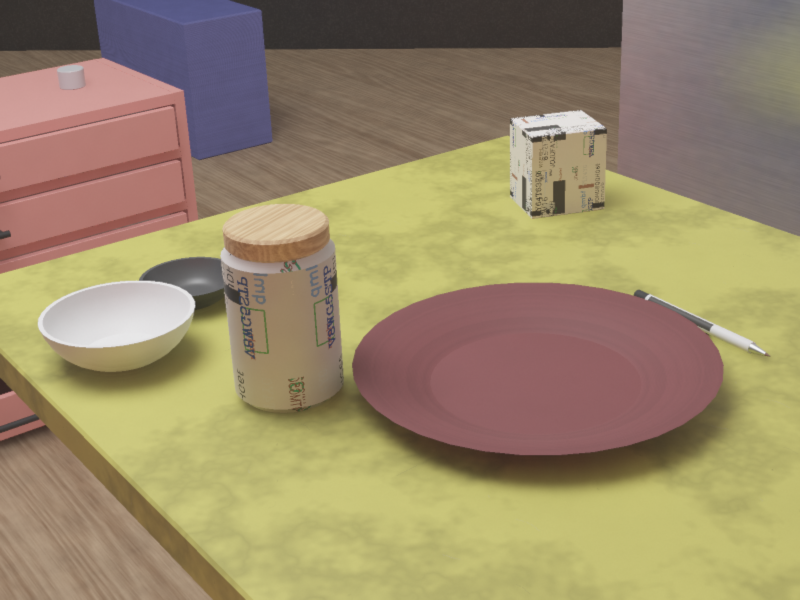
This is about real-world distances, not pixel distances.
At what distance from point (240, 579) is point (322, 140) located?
2815mm

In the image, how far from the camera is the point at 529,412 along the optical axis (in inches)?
32.11

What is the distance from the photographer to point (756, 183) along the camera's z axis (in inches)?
52.23

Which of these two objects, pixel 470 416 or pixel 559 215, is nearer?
pixel 470 416

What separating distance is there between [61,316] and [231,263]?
0.193 metres

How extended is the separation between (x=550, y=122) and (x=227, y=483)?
1.706 feet

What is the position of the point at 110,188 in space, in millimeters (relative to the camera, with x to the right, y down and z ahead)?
(-474, -182, 2072)

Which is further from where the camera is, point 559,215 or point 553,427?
point 559,215

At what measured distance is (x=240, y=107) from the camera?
333.2cm

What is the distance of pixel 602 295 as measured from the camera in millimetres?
936

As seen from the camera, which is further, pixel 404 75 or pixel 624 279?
pixel 404 75

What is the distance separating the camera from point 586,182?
1.131 m

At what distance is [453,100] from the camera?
12.227ft

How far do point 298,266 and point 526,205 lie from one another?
399mm

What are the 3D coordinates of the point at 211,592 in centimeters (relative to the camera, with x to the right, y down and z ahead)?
(-10.5, 16.3, 70.4)

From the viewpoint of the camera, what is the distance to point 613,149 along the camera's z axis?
10.697 ft

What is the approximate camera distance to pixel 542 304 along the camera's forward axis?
939mm
